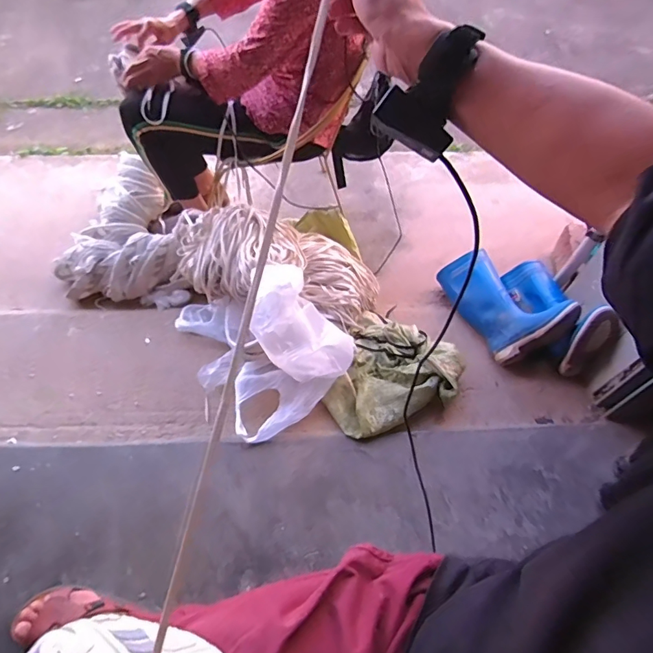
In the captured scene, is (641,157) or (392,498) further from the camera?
(392,498)

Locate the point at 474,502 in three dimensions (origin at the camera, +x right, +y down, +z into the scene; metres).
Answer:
(0.307, 0.364, 0.925)

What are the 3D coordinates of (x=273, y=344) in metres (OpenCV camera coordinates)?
(-0.116, 0.040, 0.977)

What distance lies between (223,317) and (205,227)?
0.222m

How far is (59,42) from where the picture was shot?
2.058m

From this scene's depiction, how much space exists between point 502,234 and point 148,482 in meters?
1.249

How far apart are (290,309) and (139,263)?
1.637 ft

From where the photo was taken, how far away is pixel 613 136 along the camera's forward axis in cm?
30.3

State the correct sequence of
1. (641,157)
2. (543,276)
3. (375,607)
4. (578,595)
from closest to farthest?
(578,595)
(641,157)
(375,607)
(543,276)

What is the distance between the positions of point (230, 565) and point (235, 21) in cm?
140.0

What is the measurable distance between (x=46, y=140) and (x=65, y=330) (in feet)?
3.209

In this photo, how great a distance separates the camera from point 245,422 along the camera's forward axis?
1012mm

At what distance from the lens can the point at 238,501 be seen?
91.6 centimetres

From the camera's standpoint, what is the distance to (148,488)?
37.00 inches

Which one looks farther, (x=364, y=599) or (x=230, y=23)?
(x=230, y=23)

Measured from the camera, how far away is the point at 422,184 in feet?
5.186

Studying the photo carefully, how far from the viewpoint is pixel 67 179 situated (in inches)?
60.27

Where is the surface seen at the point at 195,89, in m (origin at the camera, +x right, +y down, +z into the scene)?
(-0.314, -0.571, 1.074)

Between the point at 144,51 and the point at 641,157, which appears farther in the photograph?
the point at 144,51

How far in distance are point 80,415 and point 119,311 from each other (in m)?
0.298

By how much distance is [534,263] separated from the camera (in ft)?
3.918

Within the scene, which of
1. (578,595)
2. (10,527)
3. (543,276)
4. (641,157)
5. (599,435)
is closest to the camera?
(578,595)

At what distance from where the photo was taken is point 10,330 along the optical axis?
1.167 metres
